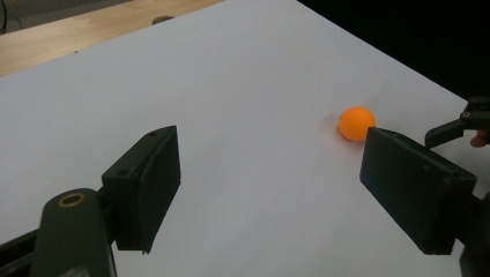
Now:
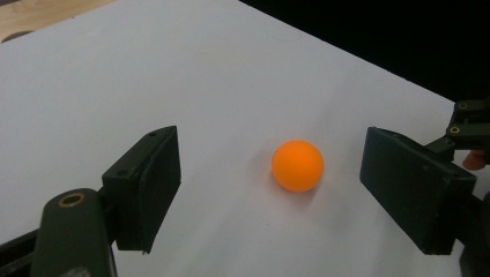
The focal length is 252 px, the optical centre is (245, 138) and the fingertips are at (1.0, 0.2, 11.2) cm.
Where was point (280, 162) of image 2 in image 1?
[345, 120]
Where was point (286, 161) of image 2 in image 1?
[350, 119]
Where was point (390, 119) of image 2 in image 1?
[424, 111]
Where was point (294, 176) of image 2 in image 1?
[355, 128]
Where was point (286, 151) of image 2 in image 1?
[349, 113]
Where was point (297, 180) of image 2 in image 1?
[357, 132]
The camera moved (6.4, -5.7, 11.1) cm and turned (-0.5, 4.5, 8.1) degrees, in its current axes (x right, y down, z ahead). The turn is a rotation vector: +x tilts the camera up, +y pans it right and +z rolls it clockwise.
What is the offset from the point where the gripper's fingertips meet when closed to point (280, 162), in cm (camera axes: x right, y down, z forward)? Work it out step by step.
In image 1: (345, 120)
Lens distortion: small
Without the rotation = (345, 120) rotated by (0.5, -4.5, -8.1) degrees = (319, 106)
Shift in y = 106 − 162 = -56 px
Pixels from centre = 106 − 138 = -32 px
Depth = (focal length × move down − pixels from centre × move ahead) / shift = (252 × (-5.7) − (-32) × 11.1) / (-56) = (-1436.4 − (-355.2)) / (-56) = -1081.2 / (-56) = 19.3 cm
Right of the camera = (x − centre x) × depth / focal length = (280 − 245) × 19.3 / 252 = 2.7 cm
Down from the camera = (y − centre y) × depth / focal length = (162 − 138) × 19.3 / 252 = 1.8 cm
From the fingertips = (right, down, depth) − fingertips = (2.7, 1.8, 19.3) − (1.0, 0.2, 11.2) = (1.7, 1.6, 8.1) cm
Would closing now pinch that exact spot? no
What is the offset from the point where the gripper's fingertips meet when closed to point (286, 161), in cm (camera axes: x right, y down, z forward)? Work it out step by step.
In image 1: (350, 119)
Lens distortion: small
Without the rotation = (350, 119) rotated by (0.5, -4.5, -8.1) degrees = (324, 105)
Shift in y = 105 − 161 = -56 px
Pixels from centre = 105 − 138 = -33 px
Depth = (focal length × move down − pixels from centre × move ahead) / shift = (252 × (-5.7) − (-33) × 11.1) / (-56) = (-1436.4 − (-366.3)) / (-56) = -1070.1 / (-56) = 19.1 cm
Right of the camera = (x − centre x) × depth / focal length = (286 − 245) × 19.1 / 252 = 3.1 cm
Down from the camera = (y − centre y) × depth / focal length = (161 − 138) × 19.1 / 252 = 1.7 cm
From the fingertips = (right, down, depth) − fingertips = (3.1, 1.7, 19.1) − (1.0, 0.2, 11.2) = (2.1, 1.5, 7.9) cm
Would closing now pinch that exact spot? no
